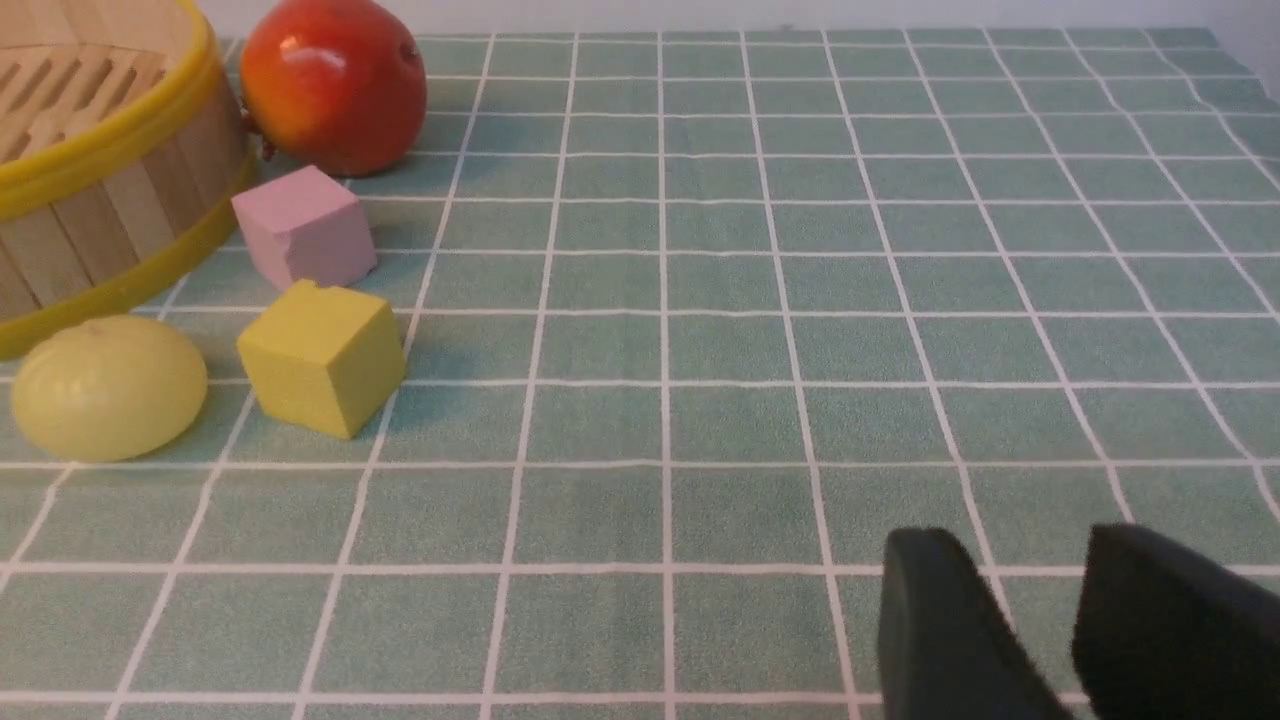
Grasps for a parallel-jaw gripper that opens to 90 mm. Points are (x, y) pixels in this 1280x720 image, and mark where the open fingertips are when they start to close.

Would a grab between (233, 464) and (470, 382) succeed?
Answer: No

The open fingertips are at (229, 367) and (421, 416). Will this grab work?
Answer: Yes

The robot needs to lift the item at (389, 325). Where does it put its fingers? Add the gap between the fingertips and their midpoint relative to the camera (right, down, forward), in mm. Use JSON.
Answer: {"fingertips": [[220, 428], [446, 345]], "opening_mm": 79, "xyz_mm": [-112, 3, 317]}

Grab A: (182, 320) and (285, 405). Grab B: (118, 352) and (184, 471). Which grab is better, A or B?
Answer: B

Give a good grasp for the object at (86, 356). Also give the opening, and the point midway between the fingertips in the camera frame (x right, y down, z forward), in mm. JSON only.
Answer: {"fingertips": [[17, 483], [233, 355]], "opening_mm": 76, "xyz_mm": [-176, 13, 305]}

